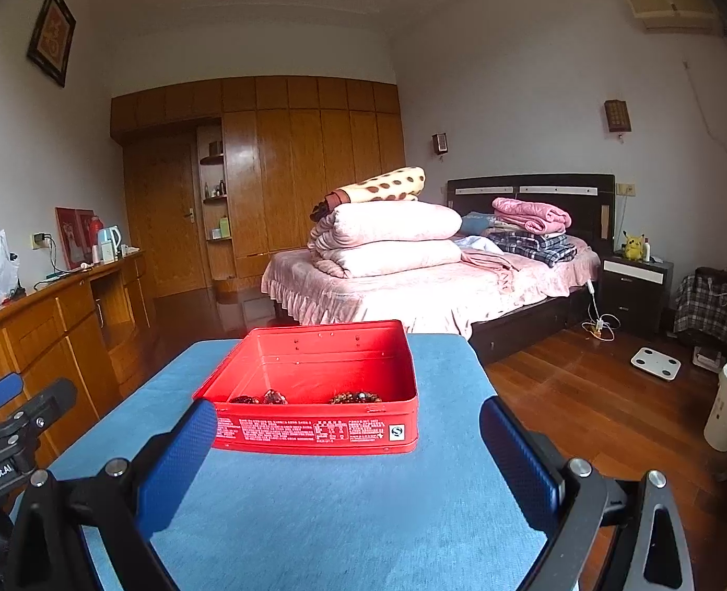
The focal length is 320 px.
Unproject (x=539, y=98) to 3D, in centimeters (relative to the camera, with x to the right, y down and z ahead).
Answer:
(152.1, -170.5, 206.8)

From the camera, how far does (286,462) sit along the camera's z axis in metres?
0.298

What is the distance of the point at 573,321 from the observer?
1.746 metres

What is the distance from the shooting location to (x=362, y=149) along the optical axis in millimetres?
3727

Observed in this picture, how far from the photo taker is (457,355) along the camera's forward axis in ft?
1.679

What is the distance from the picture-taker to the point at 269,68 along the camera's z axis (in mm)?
2981

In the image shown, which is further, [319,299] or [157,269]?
[157,269]

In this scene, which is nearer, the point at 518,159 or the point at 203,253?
the point at 518,159

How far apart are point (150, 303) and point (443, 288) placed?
2308 millimetres

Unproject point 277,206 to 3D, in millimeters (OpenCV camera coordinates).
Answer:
(-964, -1015, 3438)

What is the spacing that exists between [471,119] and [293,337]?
3246 mm

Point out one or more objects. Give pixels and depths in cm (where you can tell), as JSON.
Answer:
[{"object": "red tin box", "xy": [320, 432], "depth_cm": 29.9}, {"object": "white scale", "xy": [655, 363]}]

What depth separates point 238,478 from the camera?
10.70 inches

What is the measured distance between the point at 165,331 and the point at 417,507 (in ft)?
9.017

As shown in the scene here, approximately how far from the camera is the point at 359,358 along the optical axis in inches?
20.35

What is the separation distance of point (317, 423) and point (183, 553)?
0.613 feet

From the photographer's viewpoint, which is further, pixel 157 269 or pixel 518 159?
pixel 157 269

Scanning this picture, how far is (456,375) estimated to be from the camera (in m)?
0.449
